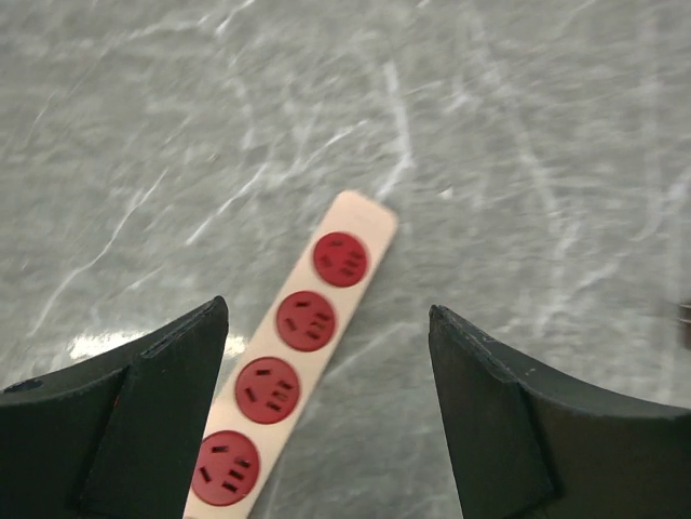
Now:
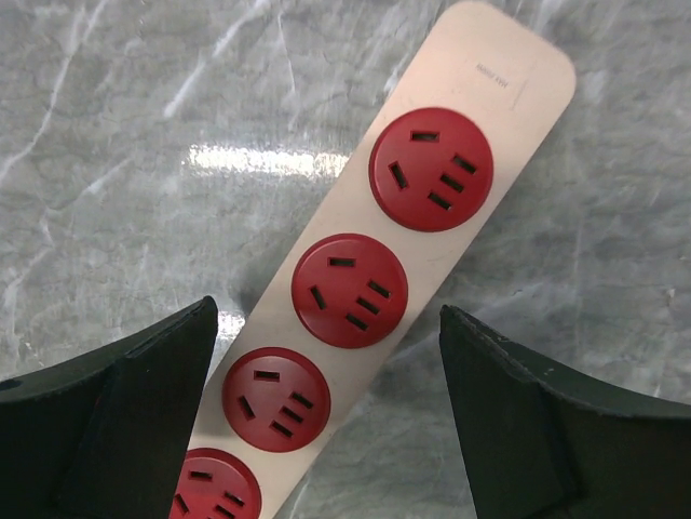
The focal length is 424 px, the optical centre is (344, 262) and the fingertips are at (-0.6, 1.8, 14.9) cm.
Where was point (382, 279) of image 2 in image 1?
[323, 311]
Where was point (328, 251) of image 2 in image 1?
[294, 299]
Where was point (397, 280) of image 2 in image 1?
[331, 311]
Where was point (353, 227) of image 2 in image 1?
[306, 287]
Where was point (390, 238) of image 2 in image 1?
[325, 291]
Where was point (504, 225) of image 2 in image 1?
[379, 293]
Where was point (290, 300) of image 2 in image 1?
[276, 326]
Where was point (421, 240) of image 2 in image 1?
[341, 291]
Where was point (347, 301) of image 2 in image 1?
[306, 324]
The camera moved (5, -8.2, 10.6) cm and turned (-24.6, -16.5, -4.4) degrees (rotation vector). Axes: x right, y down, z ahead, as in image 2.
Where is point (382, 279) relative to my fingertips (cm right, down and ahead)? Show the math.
Match in image 1: (323, 311)
Lens distortion: small
Corrected for the turn = (323, 311) rotated by (24.6, 16.5, 4.4) degrees = (454, 125)
Shift in y = 125 - 279 = -154 px
Pixels from centre = 125 - 262 = -137 px
Depth = (focal length · move down - pixels from centre · move ahead) / shift = (424 · (-8.2) - (-137) · 10.6) / (-154) = (-3476.8 - (-1452.2)) / (-154) = -2024.6 / (-154) = 13.1 cm
Right of the camera = (x - centre x) · depth / focal length = (382 - 344) · 13.1 / 424 = 1.2 cm
Down from the camera = (y - centre y) · depth / focal length = (279 - 262) · 13.1 / 424 = 0.5 cm
From the fingertips = (right, down, depth) - fingertips = (1.2, 0.5, 13.1) - (-0.6, 1.8, 14.9) = (1.8, -1.3, -1.8) cm
Between the fingers? no
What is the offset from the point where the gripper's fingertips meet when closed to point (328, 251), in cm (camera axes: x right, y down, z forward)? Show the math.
Match in image 1: (294, 299)
Lens distortion: small
Corrected for the turn = (294, 299) rotated by (24.6, 16.5, 4.4) degrees = (424, 110)
Shift in y = 110 - 251 = -141 px
Pixels from centre = 110 - 262 = -152 px
Depth = (focal length · move down - pixels from centre · move ahead) / shift = (424 · (-8.2) - (-152) · 10.6) / (-141) = (-3476.8 - (-1611.2)) / (-141) = -1865.6 / (-141) = 13.2 cm
Right of the camera = (x - centre x) · depth / focal length = (328 - 344) · 13.2 / 424 = -0.5 cm
Down from the camera = (y - centre y) · depth / focal length = (251 - 262) · 13.2 / 424 = -0.3 cm
From the fingertips = (right, down, depth) - fingertips = (-0.5, -0.3, 13.2) - (-0.6, 1.8, 14.9) = (0.1, -2.1, -1.7) cm
Between the fingers? no
